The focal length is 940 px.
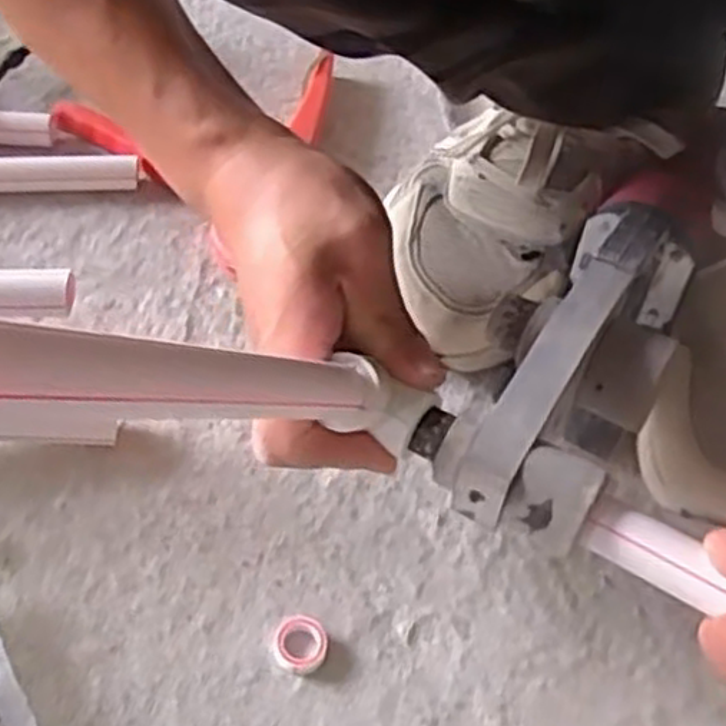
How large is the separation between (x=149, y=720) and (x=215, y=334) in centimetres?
19.2

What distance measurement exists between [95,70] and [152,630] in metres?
0.23

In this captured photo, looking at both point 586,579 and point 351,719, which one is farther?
point 586,579

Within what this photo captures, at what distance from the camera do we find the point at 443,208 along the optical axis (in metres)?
0.49

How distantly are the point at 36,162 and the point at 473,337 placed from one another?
0.923 feet

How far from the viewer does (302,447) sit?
0.35m

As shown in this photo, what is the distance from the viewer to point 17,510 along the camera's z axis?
0.41 m

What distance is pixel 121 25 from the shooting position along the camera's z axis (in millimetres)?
373

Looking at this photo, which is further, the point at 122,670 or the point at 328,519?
the point at 328,519

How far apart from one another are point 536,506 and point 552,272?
0.17 m

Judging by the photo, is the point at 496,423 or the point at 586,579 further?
the point at 586,579

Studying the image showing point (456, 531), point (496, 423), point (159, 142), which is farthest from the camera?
point (456, 531)

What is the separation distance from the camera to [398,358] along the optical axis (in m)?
0.36

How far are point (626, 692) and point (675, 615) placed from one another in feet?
0.14

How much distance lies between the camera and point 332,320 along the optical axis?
0.35 metres

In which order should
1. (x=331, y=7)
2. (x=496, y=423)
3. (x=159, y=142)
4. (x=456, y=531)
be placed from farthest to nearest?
(x=456, y=531) → (x=159, y=142) → (x=496, y=423) → (x=331, y=7)

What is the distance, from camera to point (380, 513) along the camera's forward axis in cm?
43.2

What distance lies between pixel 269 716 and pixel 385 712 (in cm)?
4.5

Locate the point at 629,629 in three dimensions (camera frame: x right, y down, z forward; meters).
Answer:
(0.108, 0.108, 0.415)

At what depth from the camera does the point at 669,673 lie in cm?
40.4

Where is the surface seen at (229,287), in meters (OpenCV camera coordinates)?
(-0.073, -0.042, 0.506)

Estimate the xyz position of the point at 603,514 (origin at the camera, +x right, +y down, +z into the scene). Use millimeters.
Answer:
(82, 51, 341)

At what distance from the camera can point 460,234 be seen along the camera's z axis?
480 millimetres
